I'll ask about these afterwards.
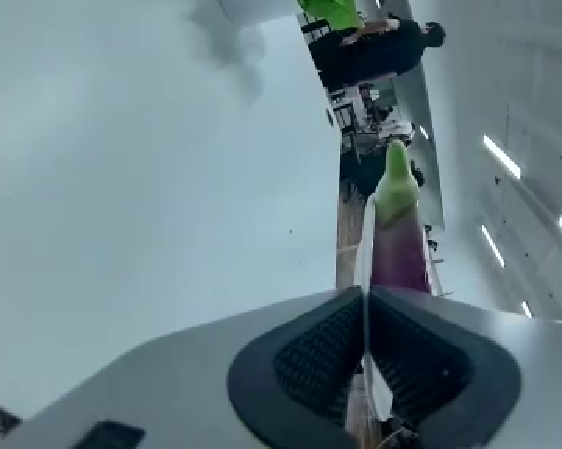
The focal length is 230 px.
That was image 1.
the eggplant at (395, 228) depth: 11.8 cm
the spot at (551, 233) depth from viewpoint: 241.2 cm
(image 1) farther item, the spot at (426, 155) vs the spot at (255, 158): The spot at (426, 155)
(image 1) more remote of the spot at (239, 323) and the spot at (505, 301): The spot at (505, 301)
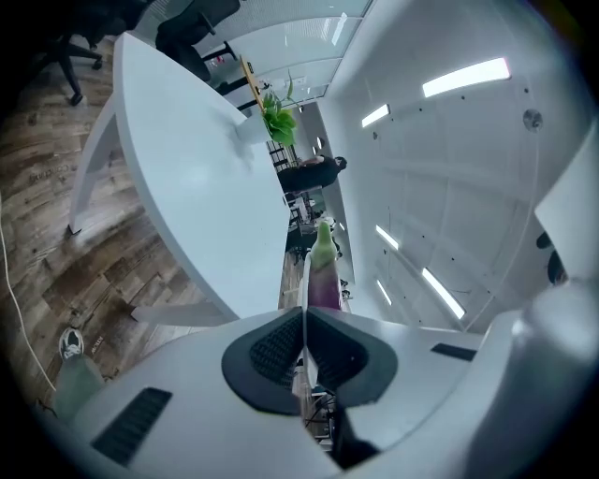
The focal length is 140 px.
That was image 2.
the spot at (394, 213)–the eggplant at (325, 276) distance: 486.1 cm
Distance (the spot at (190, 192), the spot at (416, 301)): 567.2 cm
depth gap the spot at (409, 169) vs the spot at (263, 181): 233.5 cm
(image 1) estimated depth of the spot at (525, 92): 196.3 cm
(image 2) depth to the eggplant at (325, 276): 12.8 cm
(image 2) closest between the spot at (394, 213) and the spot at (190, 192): The spot at (190, 192)
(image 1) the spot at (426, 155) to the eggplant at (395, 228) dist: 549.1 cm
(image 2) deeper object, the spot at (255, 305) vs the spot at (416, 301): The spot at (416, 301)
